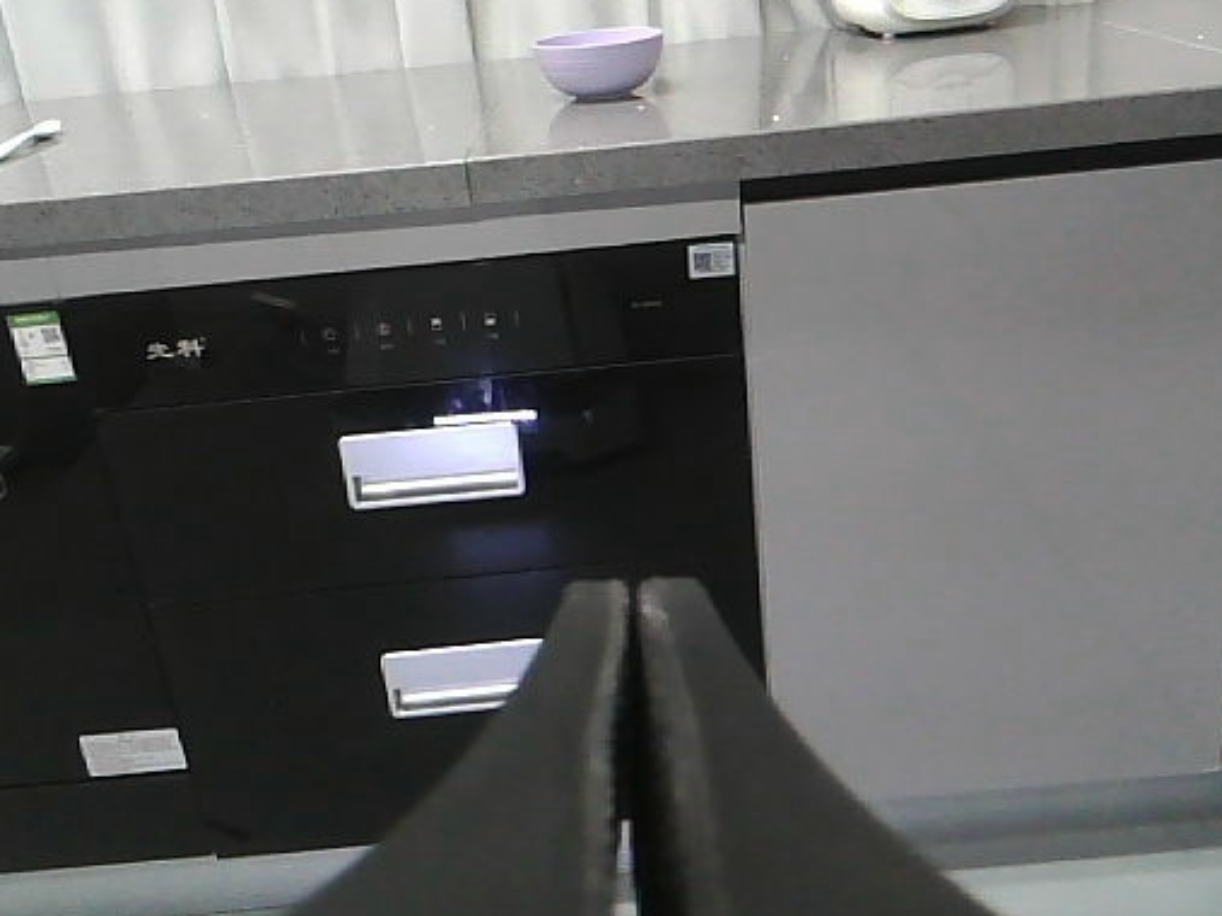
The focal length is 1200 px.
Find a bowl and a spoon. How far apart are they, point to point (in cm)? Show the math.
Bowl: at (591, 63), depth ~ 115.9 cm
Spoon: at (49, 128), depth ~ 136.2 cm
Difference across the image ~ 61.7 cm
Depth difference = 136.2 - 115.9 = 20.3 cm
Distance = sqrt(difference across the image**2 + depth difference**2) = sqrt(61.7**2 + 20.3**2) = 65.0 cm
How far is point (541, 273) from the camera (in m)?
1.048
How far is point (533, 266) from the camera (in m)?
1.045
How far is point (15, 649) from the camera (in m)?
1.196
